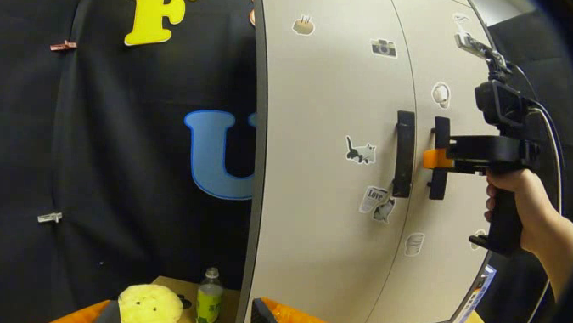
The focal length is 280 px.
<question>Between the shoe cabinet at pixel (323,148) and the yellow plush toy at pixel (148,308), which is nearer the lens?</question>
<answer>The shoe cabinet is the nearer one.</answer>
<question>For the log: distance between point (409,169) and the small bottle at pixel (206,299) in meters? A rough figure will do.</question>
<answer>0.55 meters or so.</answer>
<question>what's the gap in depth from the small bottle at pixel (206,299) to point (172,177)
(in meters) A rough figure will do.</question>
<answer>Roughly 0.26 meters farther from the camera.</answer>
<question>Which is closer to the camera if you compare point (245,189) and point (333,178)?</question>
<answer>Point (333,178) is closer.</answer>
